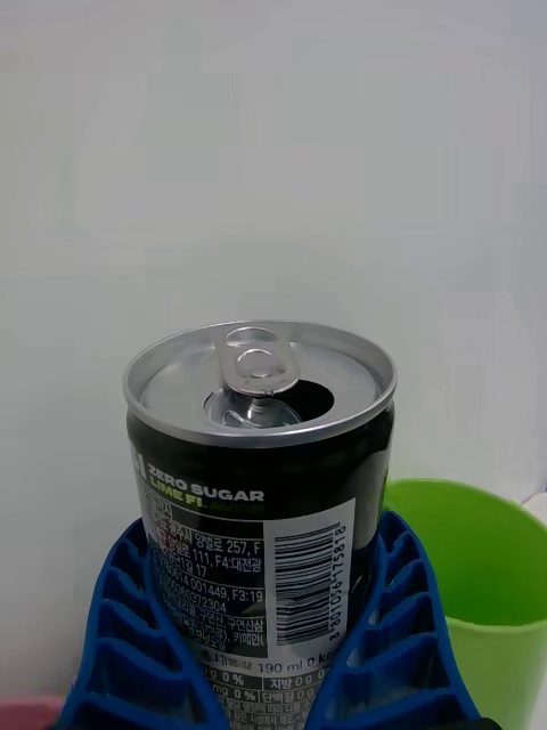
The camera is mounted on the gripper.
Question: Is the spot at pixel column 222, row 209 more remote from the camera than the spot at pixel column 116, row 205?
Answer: yes

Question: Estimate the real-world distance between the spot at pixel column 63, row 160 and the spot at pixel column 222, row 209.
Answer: approximately 84 mm

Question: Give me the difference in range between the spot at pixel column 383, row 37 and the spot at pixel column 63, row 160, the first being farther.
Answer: approximately 88 mm

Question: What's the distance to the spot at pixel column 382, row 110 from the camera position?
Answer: approximately 302 mm

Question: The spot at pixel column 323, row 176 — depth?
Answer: approximately 286 mm

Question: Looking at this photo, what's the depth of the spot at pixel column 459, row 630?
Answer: approximately 274 mm

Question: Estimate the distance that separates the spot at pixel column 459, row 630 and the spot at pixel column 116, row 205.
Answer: approximately 312 mm

